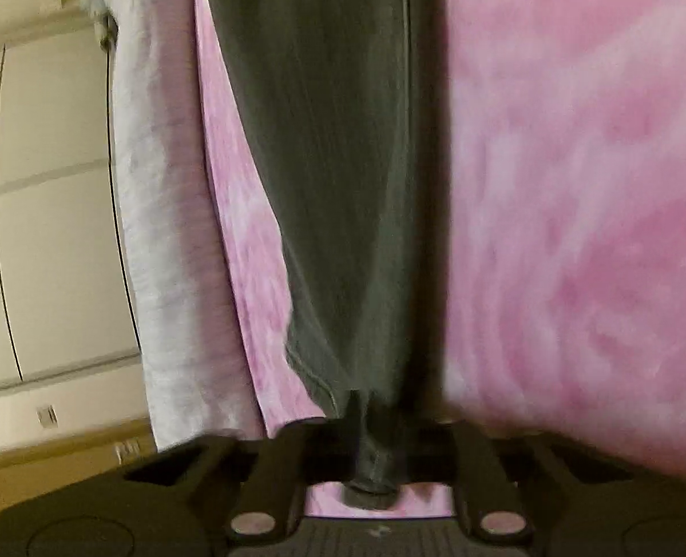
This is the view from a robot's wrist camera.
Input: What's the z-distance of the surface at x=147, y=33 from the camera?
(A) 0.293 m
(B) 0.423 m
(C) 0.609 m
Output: (B) 0.423 m
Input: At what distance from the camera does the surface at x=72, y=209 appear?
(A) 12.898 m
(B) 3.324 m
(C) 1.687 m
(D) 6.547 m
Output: (C) 1.687 m
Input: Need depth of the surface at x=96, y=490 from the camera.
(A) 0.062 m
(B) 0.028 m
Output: (A) 0.062 m
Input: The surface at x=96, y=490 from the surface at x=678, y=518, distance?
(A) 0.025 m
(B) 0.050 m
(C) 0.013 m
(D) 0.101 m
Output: (D) 0.101 m
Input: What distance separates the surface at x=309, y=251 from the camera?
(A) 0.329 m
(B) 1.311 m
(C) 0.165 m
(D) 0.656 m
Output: (C) 0.165 m
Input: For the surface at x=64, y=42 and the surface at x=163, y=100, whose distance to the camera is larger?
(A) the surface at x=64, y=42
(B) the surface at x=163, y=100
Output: (A) the surface at x=64, y=42
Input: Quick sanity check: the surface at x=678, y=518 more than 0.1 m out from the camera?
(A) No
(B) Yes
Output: (A) No
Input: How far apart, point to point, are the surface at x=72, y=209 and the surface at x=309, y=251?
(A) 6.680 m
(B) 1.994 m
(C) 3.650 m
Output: (B) 1.994 m
